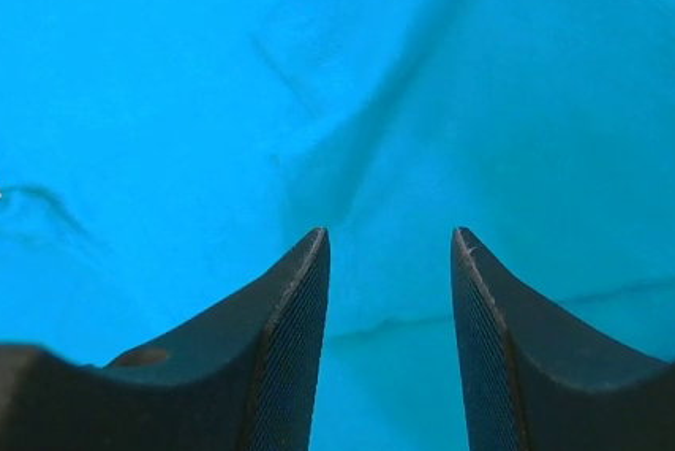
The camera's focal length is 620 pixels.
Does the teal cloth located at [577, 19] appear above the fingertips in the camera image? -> yes
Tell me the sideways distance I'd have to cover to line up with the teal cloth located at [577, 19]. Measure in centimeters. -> right 6.2 centimeters
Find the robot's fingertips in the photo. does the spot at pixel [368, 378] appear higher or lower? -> lower
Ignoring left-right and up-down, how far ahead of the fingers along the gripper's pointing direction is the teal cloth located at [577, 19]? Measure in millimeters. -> ~88 millimeters
